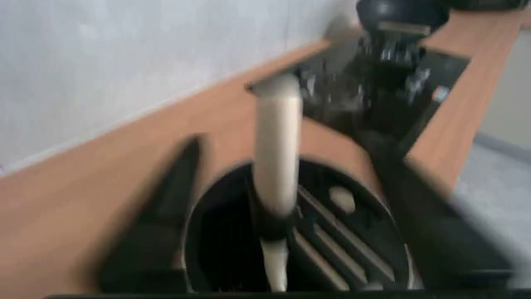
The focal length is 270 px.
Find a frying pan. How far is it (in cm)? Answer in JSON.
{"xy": [411, 17], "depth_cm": 85.9}
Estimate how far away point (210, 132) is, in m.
0.523
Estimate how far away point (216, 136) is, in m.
0.517
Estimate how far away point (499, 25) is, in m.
1.133
